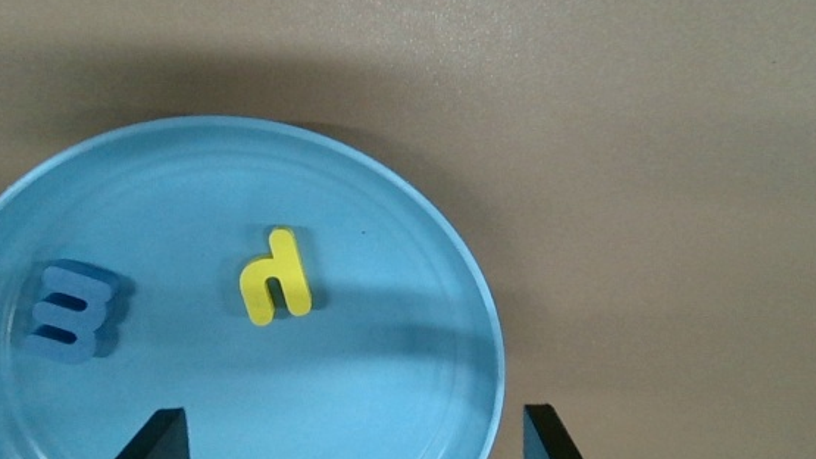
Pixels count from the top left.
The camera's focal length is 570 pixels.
### From the tips of the fingers, how far forward along the approach axis is the blue plate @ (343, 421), in centimetres?
To be level with the blue plate, the gripper must still advance 6.2 cm.

### From the tips of the fingers, how far forward along the approach axis is the yellow letter, in centimetres?
To be level with the yellow letter, the gripper must still advance 4.5 cm.

### Need to align with the blue plate: what's my horizontal and vertical correction, in centimetres?
For the TCP to aim directly at the blue plate, the required in-plane correction is 0.9 cm to the left and 3.4 cm down.

### Does reaching the yellow letter mean moving the hand left or right?
The side of the gripper that the yellow letter is on is the left.

